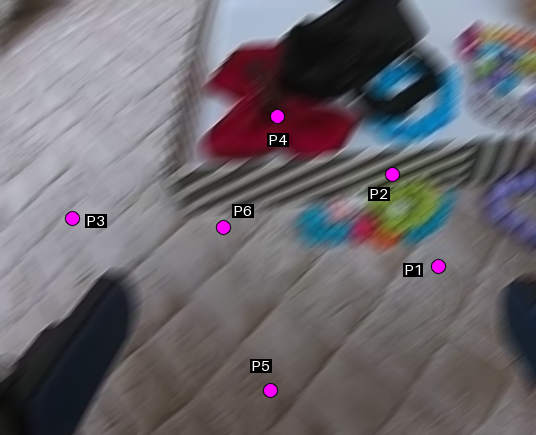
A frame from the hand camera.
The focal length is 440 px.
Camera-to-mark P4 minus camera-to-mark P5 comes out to 6.8 centimeters.
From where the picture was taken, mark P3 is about 25.1 centimeters away.
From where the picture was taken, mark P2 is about 20.2 centimeters away.
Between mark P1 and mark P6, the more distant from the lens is mark P6.
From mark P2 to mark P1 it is 4.8 centimeters.
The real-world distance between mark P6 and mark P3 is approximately 9.9 centimeters.
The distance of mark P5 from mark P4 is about 14.5 centimeters.
